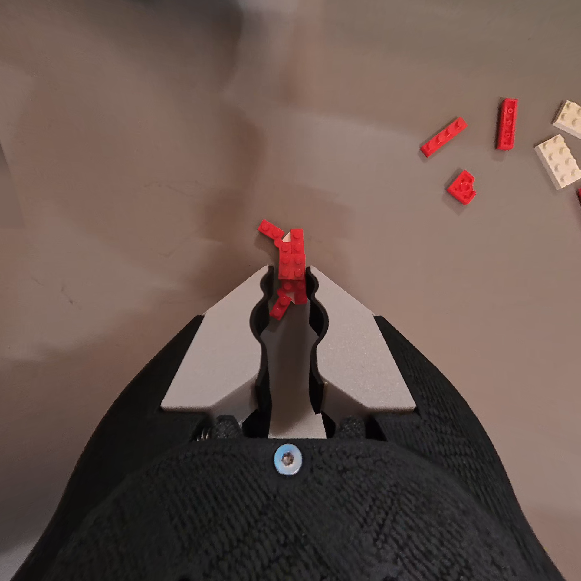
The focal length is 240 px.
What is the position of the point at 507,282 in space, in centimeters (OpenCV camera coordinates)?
(14.4, -0.6, 16.2)

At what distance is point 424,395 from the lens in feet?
0.218

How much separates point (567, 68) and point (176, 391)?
296mm

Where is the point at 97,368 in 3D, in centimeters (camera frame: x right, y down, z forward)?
(-12.8, 5.1, 16.1)

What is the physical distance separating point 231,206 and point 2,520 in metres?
0.252

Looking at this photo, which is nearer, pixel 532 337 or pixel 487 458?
pixel 487 458

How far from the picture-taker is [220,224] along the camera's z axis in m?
0.163

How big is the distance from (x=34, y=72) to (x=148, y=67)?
7.7 cm

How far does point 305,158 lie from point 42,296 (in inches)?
7.78

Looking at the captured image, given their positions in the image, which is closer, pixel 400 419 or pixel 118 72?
pixel 400 419

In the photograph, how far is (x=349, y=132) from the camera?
0.537 ft

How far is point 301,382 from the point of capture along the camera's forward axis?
161 mm

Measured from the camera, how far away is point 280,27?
0.541ft

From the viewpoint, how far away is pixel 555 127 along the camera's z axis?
0.535 feet

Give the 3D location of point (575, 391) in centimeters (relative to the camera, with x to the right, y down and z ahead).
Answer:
(18.7, 6.6, 16.0)

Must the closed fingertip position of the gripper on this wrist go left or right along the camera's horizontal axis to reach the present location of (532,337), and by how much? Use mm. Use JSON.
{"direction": "right", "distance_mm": 160}

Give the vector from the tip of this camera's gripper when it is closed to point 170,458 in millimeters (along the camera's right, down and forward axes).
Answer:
(-24, 48, -103)

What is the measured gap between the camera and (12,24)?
0.165 meters

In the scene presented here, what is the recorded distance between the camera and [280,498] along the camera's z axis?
45 millimetres

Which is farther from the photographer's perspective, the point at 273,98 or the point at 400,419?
the point at 273,98

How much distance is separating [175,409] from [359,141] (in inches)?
7.15

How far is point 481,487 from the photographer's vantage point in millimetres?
49

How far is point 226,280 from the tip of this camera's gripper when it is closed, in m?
0.044

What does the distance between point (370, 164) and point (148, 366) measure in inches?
6.70

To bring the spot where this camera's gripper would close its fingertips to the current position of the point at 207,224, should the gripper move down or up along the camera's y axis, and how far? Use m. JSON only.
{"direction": "up", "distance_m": 0.030}
